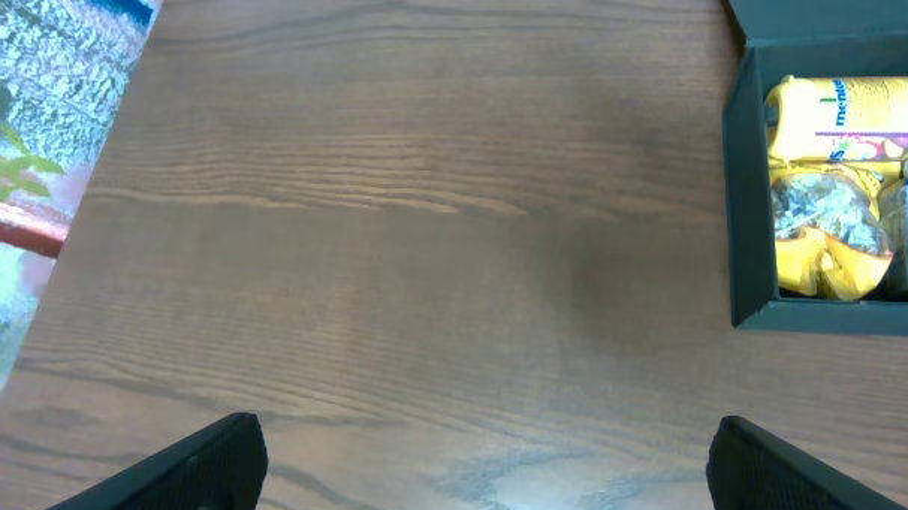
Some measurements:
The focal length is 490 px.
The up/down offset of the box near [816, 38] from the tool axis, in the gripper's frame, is 2.7 in up.
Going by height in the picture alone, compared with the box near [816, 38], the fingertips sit lower.
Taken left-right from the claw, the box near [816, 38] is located 8.6 in right.
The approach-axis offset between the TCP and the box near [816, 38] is 11.1 in.
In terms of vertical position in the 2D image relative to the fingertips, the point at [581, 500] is further down.
